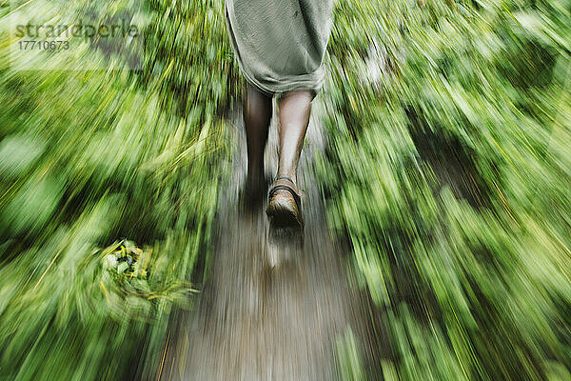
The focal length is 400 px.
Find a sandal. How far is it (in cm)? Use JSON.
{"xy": [285, 204], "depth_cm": 120.7}
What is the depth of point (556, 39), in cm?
139.2
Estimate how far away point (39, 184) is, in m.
1.048
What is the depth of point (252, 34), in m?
1.378
